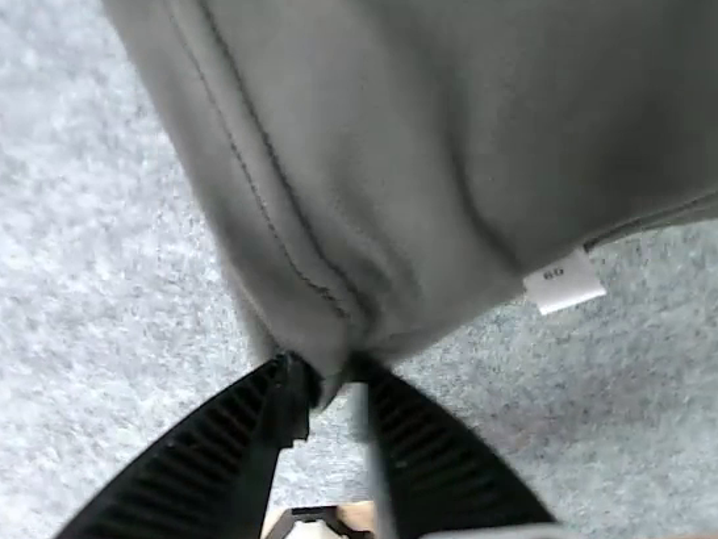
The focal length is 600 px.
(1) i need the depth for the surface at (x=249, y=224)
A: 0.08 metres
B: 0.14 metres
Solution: B: 0.14 metres
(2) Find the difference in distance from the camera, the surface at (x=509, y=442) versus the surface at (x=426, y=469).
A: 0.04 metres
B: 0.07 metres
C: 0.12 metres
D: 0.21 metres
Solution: C: 0.12 metres
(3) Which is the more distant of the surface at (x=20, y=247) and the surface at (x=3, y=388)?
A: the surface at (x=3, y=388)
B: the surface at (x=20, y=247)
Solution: A: the surface at (x=3, y=388)
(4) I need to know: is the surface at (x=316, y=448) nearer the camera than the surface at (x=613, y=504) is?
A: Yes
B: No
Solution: A: Yes
